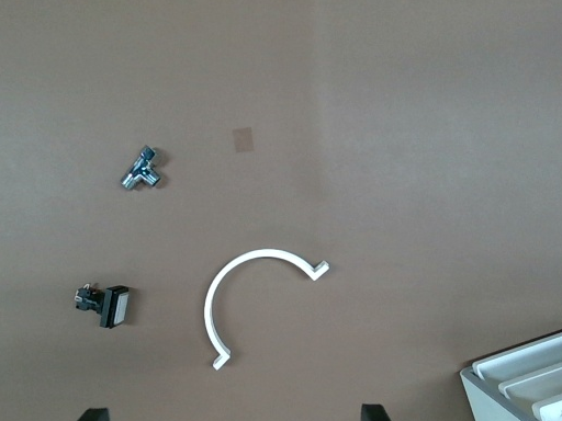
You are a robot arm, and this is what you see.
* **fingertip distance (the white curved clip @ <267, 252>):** 391 mm
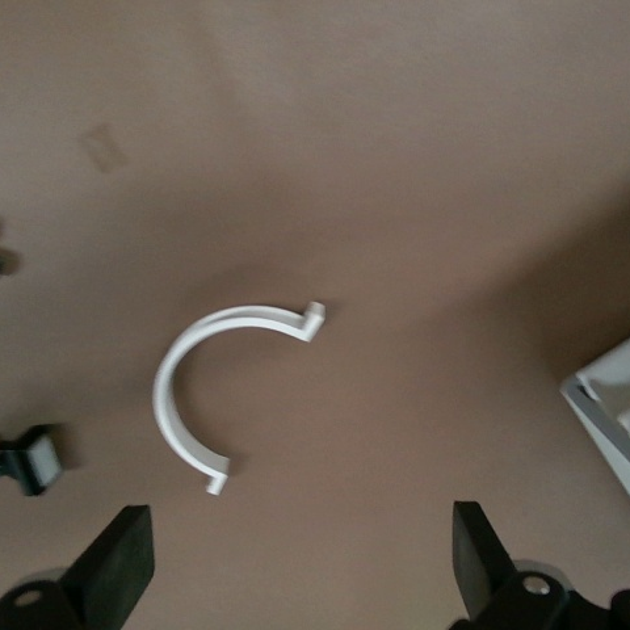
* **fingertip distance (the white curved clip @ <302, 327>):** 245 mm
